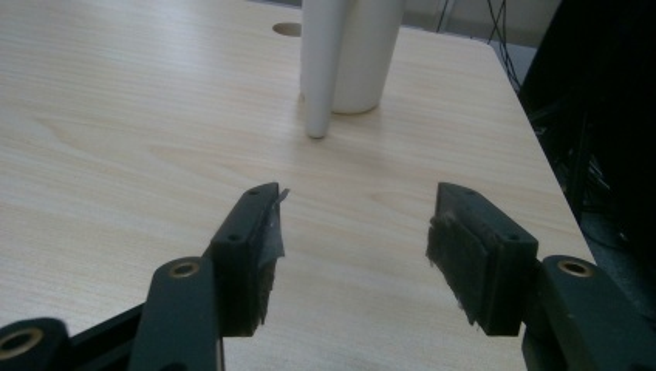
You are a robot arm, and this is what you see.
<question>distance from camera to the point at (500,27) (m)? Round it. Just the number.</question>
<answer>1.39</answer>
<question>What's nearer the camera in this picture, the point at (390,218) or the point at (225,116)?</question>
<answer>point at (390,218)</answer>
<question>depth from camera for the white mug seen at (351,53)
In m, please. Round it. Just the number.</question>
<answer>0.23</answer>
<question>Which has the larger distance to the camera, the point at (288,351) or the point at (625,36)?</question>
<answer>point at (625,36)</answer>
